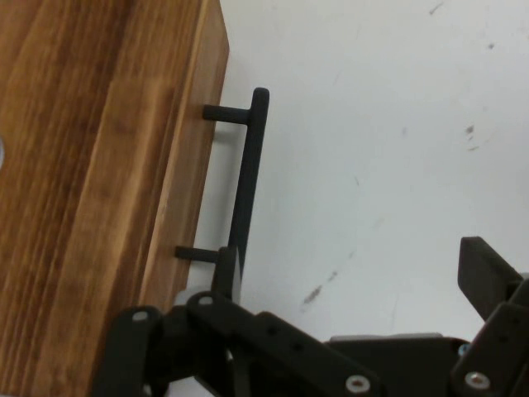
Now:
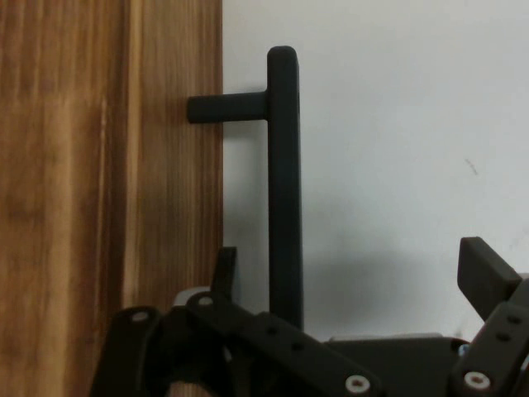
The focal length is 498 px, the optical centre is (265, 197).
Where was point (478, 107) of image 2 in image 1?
[369, 150]
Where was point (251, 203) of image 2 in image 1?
[230, 182]
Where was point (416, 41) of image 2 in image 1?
[341, 108]
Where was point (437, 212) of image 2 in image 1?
[338, 203]
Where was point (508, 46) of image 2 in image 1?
[391, 121]
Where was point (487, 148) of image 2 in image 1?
[370, 172]
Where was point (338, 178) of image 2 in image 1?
[285, 175]
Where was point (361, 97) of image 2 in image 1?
[306, 132]
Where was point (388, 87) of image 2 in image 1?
[322, 130]
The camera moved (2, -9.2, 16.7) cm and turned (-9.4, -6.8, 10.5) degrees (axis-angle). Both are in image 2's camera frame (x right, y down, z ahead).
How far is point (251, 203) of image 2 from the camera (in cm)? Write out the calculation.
Same point in image 1: (230, 182)
Lens distortion: small
Corrected for the turn = (230, 182) rotated by (9.4, 6.8, -10.5) degrees = (279, 101)
Shift in y = 101 - 203 = -102 px
Pixels from centre = 101 - 197 = -96 px
Depth = (focal length × move down - pixels from centre × move ahead) / shift = (498 × (-9.2) - (-96) × 16.7) / (-102) = (-4581.6 - (-1603.2)) / (-102) = -2978.4 / (-102) = 29.2 cm
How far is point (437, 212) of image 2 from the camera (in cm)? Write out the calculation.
Same point in image 1: (338, 203)
Lens distortion: small
Corrected for the turn = (338, 203) rotated by (9.4, 6.8, -10.5) degrees = (393, 101)
Shift in y = 101 - 212 = -111 px
Pixels from centre = 101 - 197 = -96 px
Depth = (focal length × move down - pixels from centre × move ahead) / shift = (498 × (-9.2) - (-96) × 16.7) / (-111) = (-4581.6 - (-1603.2)) / (-111) = -2978.4 / (-111) = 26.8 cm
